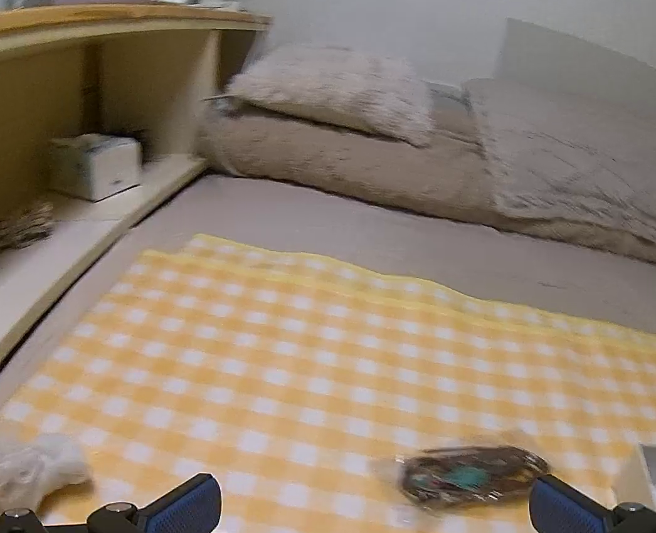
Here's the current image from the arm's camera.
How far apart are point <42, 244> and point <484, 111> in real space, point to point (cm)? The distance is about 83.2 cm.
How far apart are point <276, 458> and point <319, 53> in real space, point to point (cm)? The distance is about 78.4 cm.
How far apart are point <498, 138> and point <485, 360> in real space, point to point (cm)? The distance is about 54.4 cm.
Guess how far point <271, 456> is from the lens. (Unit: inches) Somewhere near 12.7 in.
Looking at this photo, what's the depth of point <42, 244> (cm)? The camera is 52.2 cm from point <42, 244>.
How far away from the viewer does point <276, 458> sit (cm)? It's about 32.2 cm away.
